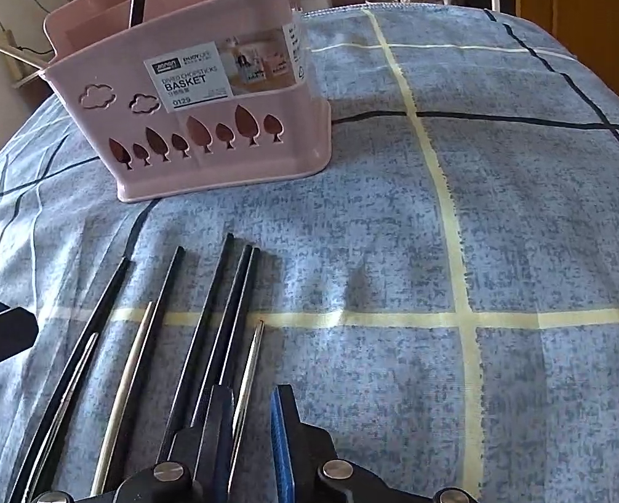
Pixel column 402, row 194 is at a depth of 19 cm.
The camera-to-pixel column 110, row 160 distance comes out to 22 cm.
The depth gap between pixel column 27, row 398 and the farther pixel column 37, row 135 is 26 cm.
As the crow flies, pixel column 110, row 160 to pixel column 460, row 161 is 21 cm.
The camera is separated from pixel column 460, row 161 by 20 cm.
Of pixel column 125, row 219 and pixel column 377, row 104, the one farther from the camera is pixel column 377, row 104.
